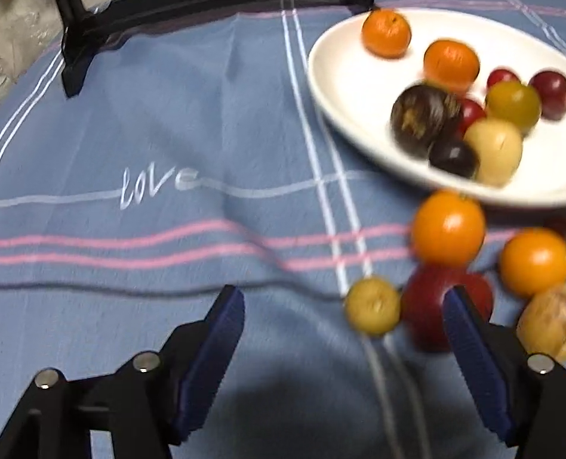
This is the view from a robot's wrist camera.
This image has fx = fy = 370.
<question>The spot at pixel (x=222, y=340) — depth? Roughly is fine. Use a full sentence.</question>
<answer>In this image, the depth of the spot at pixel (x=222, y=340) is roughly 105 millimetres.</answer>
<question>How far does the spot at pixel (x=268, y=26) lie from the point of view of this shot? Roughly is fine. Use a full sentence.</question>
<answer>The spot at pixel (x=268, y=26) appears at a camera distance of 354 millimetres.</answer>
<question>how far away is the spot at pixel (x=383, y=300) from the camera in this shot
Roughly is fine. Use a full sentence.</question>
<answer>Looking through the camera, the spot at pixel (x=383, y=300) is about 150 millimetres away.</answer>
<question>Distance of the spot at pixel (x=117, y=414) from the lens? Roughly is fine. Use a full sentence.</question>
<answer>Seen from the camera, the spot at pixel (x=117, y=414) lies at a depth of 65 millimetres.</answer>
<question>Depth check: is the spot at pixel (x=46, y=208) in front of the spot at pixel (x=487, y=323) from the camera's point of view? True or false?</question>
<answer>false</answer>
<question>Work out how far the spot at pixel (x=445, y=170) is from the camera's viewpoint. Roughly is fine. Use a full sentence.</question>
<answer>The depth at the spot at pixel (x=445, y=170) is 173 millimetres.</answer>
